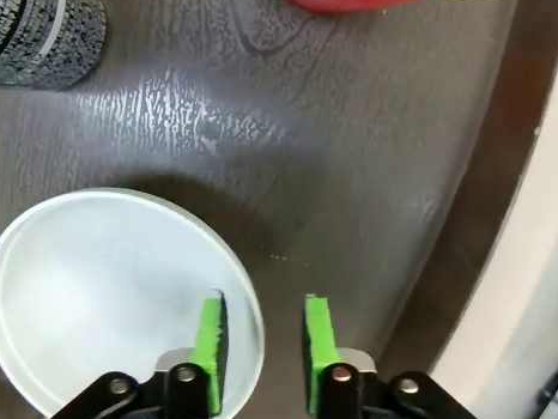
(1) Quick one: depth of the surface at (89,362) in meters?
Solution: 0.176
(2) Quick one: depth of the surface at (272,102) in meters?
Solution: 0.184
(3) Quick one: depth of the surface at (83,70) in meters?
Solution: 0.159
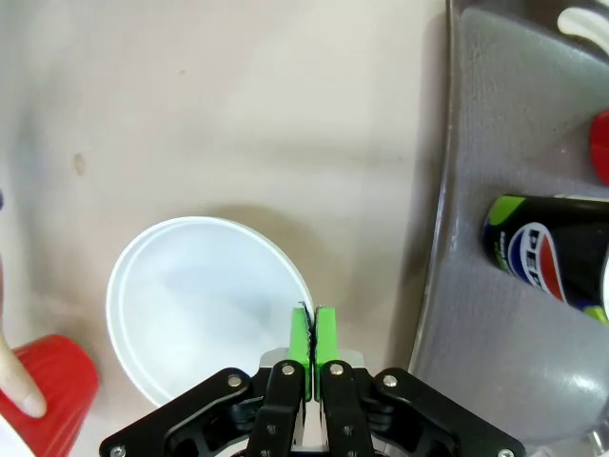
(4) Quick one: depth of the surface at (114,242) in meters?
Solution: 0.210
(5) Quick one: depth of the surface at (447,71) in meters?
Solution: 0.189
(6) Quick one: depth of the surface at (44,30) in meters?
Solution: 0.185
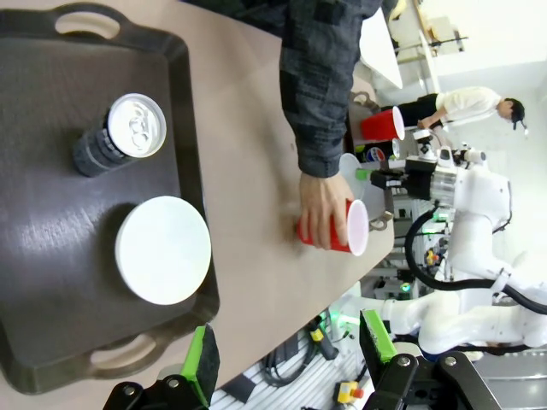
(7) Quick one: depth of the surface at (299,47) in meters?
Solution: 0.402
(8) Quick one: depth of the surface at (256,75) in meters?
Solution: 0.542
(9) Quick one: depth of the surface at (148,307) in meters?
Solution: 0.364
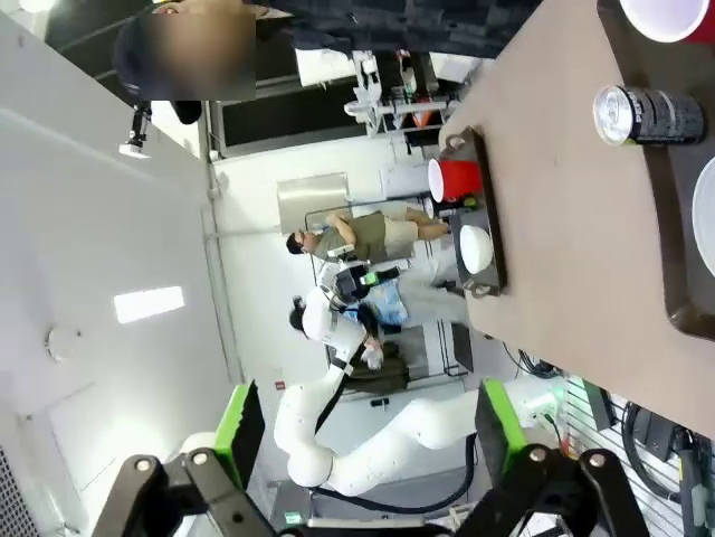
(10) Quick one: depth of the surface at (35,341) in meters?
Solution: 1.521
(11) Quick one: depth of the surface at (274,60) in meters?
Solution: 3.873
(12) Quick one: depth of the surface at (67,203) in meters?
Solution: 1.944
